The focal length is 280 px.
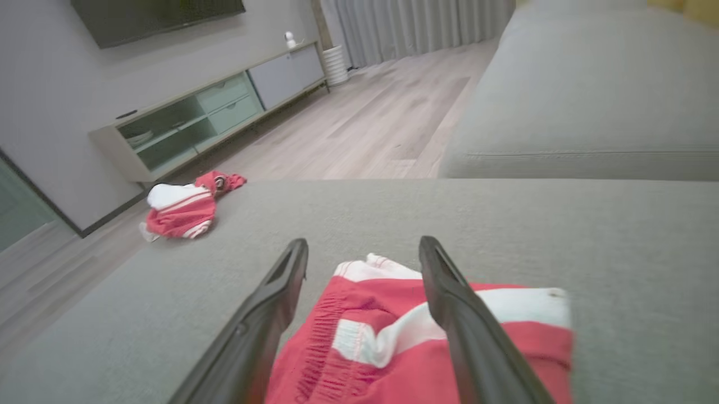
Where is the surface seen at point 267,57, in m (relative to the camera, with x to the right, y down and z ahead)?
(-0.753, -1.356, 2.213)

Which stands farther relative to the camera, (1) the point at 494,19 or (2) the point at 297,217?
(1) the point at 494,19

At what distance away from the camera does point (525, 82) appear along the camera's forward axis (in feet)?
1.872

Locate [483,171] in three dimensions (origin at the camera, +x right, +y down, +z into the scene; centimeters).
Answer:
(20.6, -8.8, 45.9)

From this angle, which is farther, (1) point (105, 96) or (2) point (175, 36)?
(2) point (175, 36)

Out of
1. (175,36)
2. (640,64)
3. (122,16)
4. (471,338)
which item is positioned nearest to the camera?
(471,338)

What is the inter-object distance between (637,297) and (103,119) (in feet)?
7.987

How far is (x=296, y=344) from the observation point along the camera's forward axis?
0.617 feet

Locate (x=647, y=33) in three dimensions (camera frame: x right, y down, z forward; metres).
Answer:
(0.707, -0.468, 0.625)

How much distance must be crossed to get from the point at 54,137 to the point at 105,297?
6.175 ft

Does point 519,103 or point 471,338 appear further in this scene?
point 519,103

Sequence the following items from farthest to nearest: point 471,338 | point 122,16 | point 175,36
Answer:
1. point 175,36
2. point 122,16
3. point 471,338

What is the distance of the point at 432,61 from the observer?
2.800 meters

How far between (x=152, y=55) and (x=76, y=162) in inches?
34.57

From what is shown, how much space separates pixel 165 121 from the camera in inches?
69.74

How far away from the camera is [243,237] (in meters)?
0.371

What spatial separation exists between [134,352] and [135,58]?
2308 millimetres

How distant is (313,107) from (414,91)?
1.005 m

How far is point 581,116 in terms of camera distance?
1.368ft

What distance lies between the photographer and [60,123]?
58.99 inches

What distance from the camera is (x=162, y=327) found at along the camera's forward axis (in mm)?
279

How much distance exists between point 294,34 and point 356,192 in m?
3.209

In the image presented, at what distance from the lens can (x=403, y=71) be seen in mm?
2815
